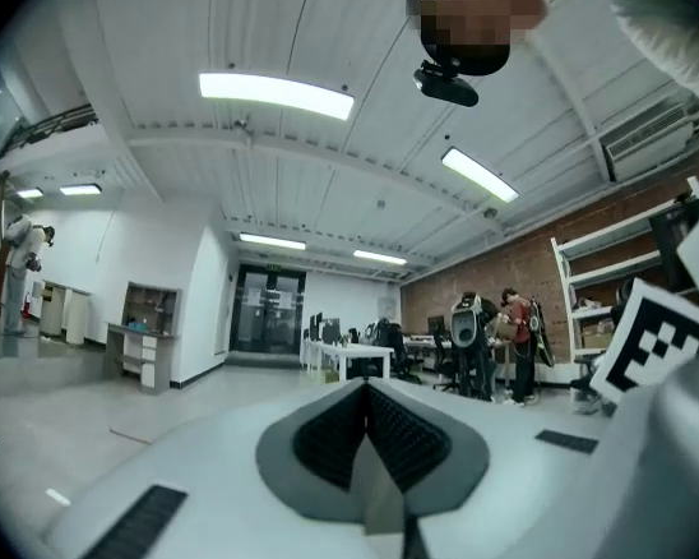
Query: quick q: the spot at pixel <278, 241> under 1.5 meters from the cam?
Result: No.
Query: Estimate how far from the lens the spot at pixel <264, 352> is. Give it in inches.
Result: Close to 170 inches.
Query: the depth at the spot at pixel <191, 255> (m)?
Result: 2.35 meters, roughly.
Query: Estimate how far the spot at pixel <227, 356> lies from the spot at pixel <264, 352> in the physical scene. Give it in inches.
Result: Roughly 36 inches in a straight line.
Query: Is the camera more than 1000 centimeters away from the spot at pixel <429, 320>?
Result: No.
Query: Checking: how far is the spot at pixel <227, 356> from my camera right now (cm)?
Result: Roughly 402 centimeters.
